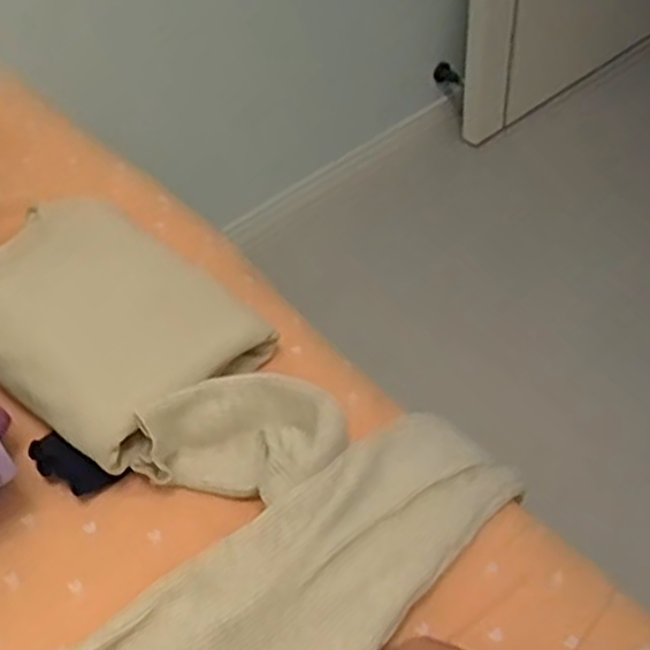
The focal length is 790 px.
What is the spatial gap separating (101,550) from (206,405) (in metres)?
0.144

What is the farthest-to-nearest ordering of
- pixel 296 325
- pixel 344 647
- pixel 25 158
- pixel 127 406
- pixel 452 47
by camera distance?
pixel 452 47
pixel 25 158
pixel 296 325
pixel 127 406
pixel 344 647

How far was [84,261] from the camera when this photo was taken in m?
0.763

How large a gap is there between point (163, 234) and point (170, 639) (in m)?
0.447

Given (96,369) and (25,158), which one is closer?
(96,369)

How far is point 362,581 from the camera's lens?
1.832 feet

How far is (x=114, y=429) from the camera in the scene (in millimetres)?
646

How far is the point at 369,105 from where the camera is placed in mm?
1770

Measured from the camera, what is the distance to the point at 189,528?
63.5cm

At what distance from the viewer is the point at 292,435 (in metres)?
0.621

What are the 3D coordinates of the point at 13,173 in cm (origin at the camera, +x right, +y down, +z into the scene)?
(-35.8, -17.3, 92.4)

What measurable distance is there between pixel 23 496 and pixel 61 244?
0.251 metres

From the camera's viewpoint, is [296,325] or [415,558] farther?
[296,325]

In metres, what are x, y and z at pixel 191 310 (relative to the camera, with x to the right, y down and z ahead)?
(-0.120, -0.013, 0.715)

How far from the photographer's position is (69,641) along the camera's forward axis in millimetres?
591

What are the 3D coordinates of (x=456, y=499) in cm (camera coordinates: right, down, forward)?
(10.6, 14.1, 62.9)

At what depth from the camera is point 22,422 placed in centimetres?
71.2

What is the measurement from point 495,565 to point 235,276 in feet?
1.297

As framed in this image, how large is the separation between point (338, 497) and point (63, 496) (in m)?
0.240

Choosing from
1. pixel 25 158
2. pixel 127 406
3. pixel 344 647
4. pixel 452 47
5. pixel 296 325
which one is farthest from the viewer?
pixel 452 47

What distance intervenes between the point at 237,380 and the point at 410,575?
0.215 metres

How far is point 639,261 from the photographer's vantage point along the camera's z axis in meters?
1.486
